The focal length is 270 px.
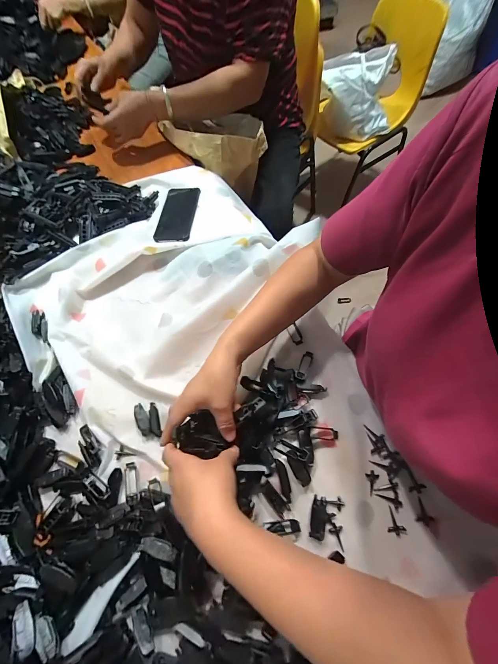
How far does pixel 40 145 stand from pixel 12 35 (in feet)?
1.992

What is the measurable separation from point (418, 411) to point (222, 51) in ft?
2.745

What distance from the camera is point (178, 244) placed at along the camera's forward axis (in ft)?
1.758

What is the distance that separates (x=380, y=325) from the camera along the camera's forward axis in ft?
0.916

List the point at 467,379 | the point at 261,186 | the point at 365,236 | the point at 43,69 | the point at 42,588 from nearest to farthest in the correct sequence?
the point at 467,379 → the point at 365,236 → the point at 42,588 → the point at 261,186 → the point at 43,69

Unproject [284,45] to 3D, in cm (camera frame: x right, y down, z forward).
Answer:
(8.2, -66.4, 63.1)

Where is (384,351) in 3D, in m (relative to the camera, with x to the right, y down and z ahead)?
(0.138, 0.020, 0.277)

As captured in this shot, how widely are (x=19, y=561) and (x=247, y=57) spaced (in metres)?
0.948

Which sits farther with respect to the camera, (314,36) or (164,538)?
(314,36)

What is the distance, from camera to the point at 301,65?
0.755m

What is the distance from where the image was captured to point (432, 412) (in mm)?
240

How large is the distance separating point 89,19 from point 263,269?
1.289 m

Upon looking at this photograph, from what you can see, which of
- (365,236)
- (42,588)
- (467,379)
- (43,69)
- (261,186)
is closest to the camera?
(467,379)

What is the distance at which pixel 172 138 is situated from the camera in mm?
649

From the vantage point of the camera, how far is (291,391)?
0.427 metres

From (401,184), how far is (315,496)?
38.3 cm

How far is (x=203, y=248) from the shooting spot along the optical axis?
53.0 centimetres

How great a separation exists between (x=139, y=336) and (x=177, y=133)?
491mm

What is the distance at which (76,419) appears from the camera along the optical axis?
1.469 feet

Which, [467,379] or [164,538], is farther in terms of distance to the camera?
[164,538]

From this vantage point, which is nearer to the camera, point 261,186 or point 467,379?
point 467,379

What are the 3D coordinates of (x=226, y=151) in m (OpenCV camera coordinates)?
(-0.050, -0.406, 0.613)

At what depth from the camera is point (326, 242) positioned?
334mm
